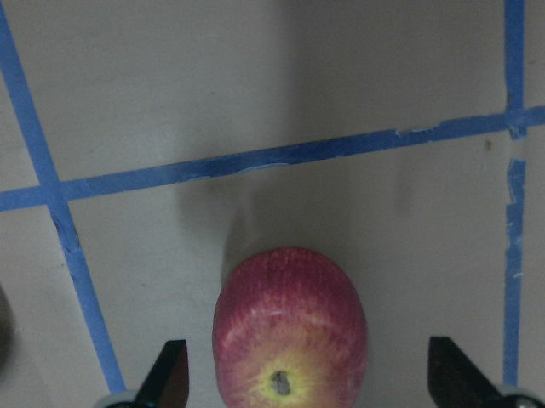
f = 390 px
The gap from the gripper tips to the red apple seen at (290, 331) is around 0.009 m.
